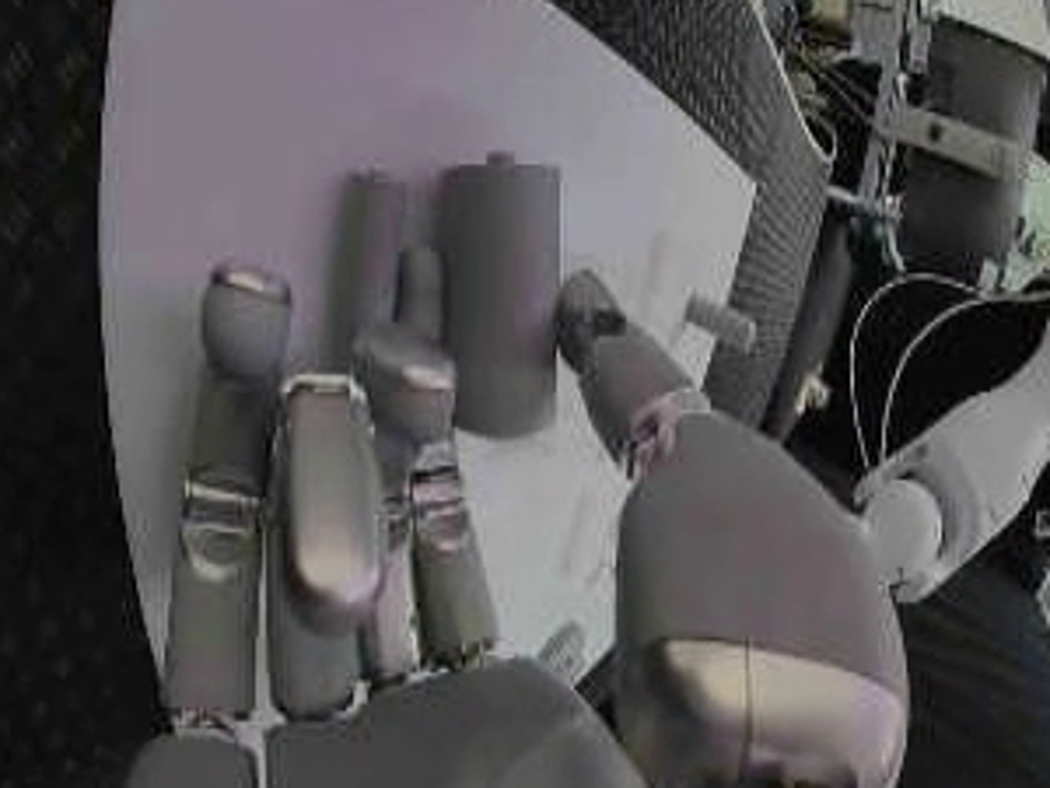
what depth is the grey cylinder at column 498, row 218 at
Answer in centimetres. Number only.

12.2

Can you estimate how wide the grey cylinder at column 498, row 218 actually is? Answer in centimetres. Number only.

3.0

